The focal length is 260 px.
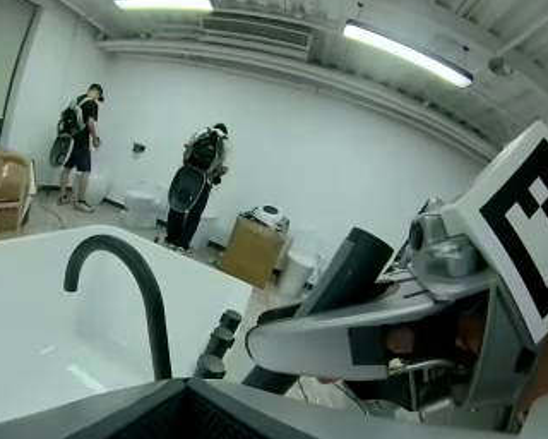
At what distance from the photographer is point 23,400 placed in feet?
1.448

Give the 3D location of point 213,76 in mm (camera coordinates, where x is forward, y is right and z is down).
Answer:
(3469, -752, -2072)

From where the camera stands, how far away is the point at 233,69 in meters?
3.378

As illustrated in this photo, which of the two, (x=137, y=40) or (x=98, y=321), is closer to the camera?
(x=98, y=321)

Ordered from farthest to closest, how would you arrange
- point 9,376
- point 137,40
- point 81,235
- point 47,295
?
point 137,40, point 81,235, point 47,295, point 9,376

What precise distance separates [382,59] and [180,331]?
3.490 metres

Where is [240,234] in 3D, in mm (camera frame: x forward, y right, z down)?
(2834, -355, 157)

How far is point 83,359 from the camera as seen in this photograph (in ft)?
2.400

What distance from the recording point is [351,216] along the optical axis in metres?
3.659

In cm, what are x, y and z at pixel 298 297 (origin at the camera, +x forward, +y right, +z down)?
(318.9, 33.0, 94.2)

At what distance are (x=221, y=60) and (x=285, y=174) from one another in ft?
5.930

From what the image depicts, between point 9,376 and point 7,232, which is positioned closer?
point 9,376

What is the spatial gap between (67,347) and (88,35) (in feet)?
14.549

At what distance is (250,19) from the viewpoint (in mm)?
2521

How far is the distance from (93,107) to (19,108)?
1048 mm

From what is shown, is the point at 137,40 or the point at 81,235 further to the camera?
the point at 137,40

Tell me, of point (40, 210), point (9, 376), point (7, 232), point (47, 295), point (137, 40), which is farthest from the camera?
point (137, 40)

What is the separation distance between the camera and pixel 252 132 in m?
3.543

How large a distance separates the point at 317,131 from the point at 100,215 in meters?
3.137

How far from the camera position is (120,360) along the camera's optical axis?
2.654ft

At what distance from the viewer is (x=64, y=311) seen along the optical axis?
761mm

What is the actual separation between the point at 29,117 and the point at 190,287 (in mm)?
3594

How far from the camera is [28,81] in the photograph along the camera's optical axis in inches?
85.91
